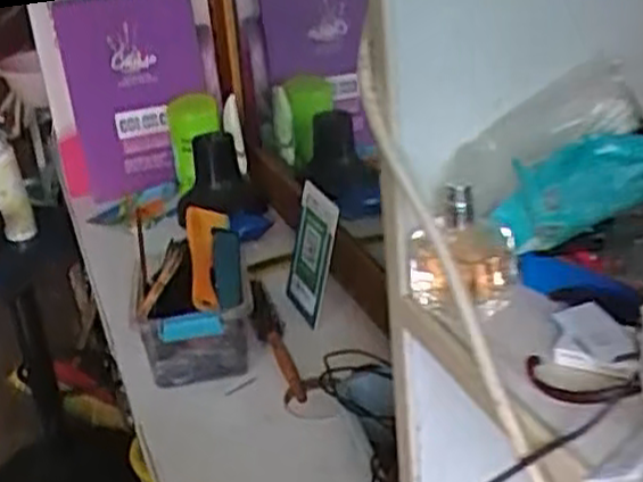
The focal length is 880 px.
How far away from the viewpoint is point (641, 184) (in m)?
0.436

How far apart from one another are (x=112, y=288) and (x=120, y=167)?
0.404 m

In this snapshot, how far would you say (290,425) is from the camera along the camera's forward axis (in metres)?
0.959

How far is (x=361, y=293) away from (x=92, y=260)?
1.747 ft

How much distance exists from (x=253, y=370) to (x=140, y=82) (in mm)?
871

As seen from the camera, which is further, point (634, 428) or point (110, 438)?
point (110, 438)

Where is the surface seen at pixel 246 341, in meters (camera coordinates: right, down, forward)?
(-0.091, 0.122, 1.073)

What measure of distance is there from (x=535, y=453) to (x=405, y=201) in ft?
0.441

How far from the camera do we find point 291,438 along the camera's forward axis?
93.3cm

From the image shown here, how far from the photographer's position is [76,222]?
1.636 meters

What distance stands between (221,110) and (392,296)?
54.10 inches

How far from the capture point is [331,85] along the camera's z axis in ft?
5.656

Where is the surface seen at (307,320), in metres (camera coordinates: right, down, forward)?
(-0.019, 0.109, 1.216)

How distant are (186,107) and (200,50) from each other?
31.2 cm

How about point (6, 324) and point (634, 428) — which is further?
point (6, 324)

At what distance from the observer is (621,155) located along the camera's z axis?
0.425 meters

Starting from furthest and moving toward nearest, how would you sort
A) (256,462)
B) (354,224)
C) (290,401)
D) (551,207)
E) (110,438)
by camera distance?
1. (110,438)
2. (354,224)
3. (290,401)
4. (256,462)
5. (551,207)

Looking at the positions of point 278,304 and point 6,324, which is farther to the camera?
point 6,324

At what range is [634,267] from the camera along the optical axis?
41.5 cm

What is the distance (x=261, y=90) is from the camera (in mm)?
1742

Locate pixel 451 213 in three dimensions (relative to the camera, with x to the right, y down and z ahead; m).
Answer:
(0.063, -0.014, 0.430)

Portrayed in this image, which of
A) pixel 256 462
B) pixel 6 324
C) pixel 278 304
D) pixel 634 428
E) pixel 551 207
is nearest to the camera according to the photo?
pixel 634 428

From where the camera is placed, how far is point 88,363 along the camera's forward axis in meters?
2.225
